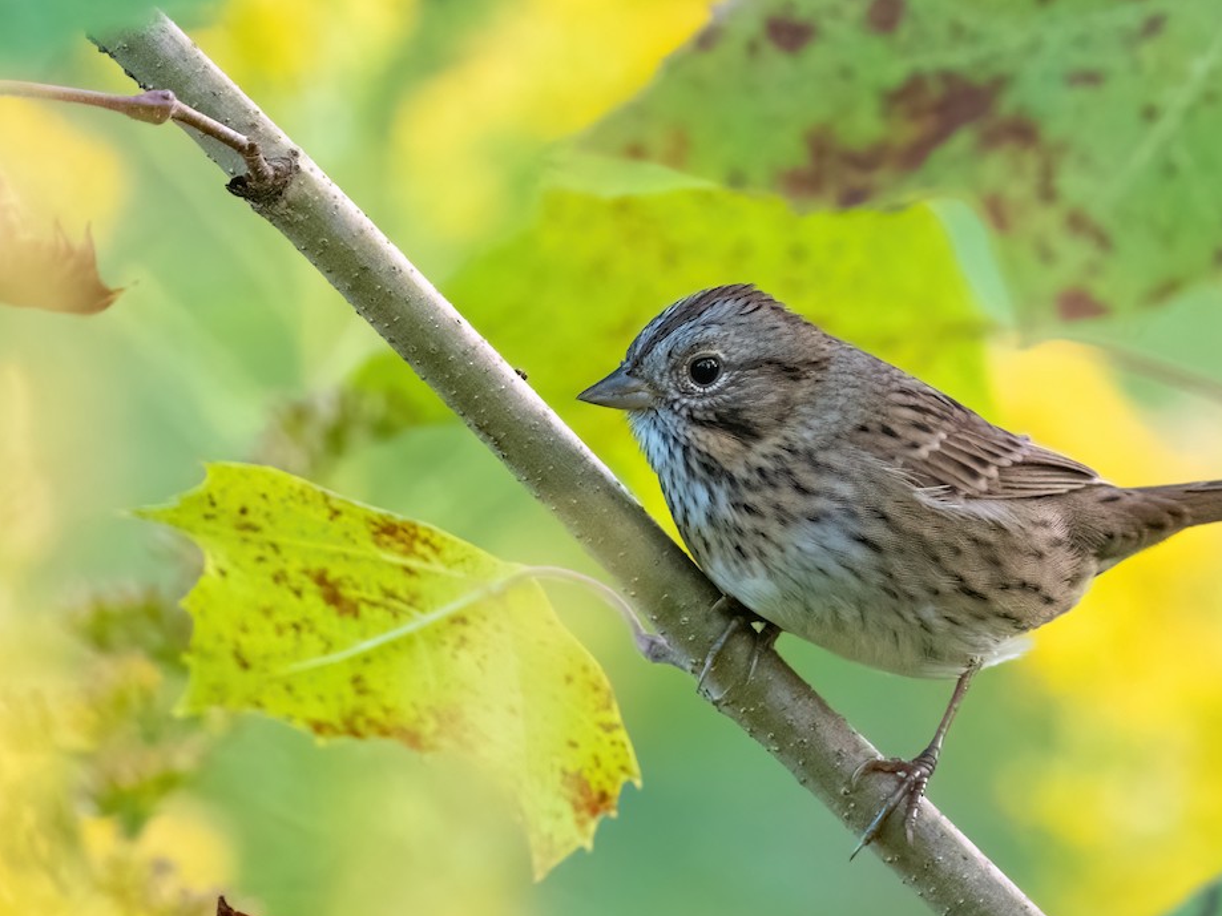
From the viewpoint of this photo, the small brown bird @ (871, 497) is 0.46 m away.
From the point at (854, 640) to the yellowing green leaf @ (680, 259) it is 0.11 m.
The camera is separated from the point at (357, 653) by 0.35 m.
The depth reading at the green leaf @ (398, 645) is 0.35 m.
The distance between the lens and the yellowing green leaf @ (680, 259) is 0.36 m.
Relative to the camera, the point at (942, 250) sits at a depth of 0.36 m.
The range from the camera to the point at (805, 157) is 0.25 m.
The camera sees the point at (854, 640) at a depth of 0.44 m.
